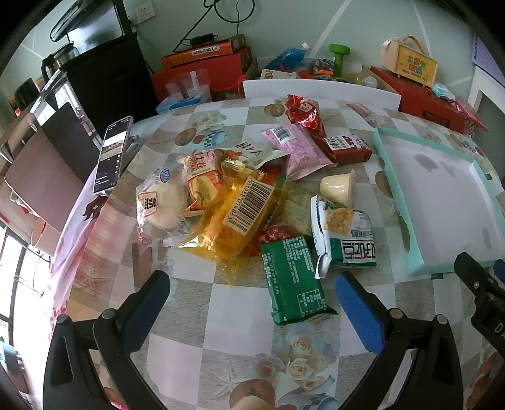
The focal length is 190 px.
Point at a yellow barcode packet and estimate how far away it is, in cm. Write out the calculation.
Position in the image: (243, 211)
Endpoints: (208, 259), (257, 170)
Size in the image = √((257 - 208)² + (259 - 170)²) = 102 px
Real size ≈ 9.2 cm
Distance from the camera = focal length × real size / size in the image = 190 × 9.2 / 102 = 17.1 cm
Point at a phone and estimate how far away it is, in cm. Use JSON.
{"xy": [112, 154], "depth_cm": 28.4}
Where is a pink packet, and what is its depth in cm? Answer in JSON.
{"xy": [293, 148], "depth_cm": 22.1}
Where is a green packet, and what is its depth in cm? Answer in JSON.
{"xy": [292, 279], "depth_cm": 15.1}
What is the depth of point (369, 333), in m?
0.061
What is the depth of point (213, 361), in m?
0.137
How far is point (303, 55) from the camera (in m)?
0.458
